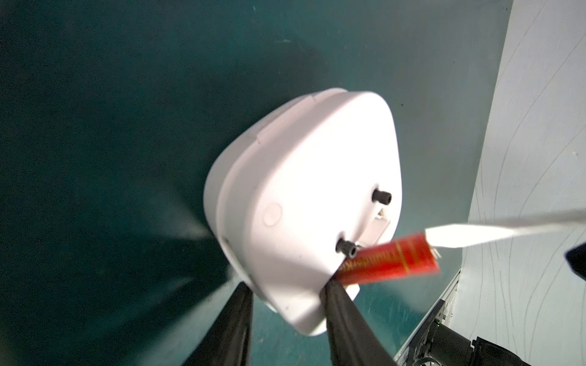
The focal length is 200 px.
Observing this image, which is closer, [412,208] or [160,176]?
[160,176]

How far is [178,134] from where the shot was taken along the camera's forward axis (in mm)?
75

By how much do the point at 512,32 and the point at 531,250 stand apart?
0.506 m

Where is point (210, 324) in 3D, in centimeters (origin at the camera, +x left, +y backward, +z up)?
(3.8, -9.6, -6.5)

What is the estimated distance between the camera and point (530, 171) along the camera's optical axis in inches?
19.47

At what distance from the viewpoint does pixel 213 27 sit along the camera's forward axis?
3.01 inches

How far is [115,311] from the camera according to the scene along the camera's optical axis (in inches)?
2.80

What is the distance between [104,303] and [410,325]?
423 millimetres

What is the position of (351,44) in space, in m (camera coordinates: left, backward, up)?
(-0.038, -0.129, 0.079)

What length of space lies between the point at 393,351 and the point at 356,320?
1.082ft

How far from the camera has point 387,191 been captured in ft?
0.364

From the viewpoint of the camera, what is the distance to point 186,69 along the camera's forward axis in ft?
0.240

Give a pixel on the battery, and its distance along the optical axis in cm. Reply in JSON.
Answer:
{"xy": [390, 262], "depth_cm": 8.9}

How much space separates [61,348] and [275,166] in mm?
85

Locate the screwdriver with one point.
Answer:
(475, 233)

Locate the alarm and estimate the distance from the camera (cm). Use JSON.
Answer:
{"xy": [301, 190], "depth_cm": 7.4}

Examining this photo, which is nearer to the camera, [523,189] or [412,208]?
[412,208]

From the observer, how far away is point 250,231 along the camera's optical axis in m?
0.066

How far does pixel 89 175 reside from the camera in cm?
6.1

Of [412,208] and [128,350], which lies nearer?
[128,350]
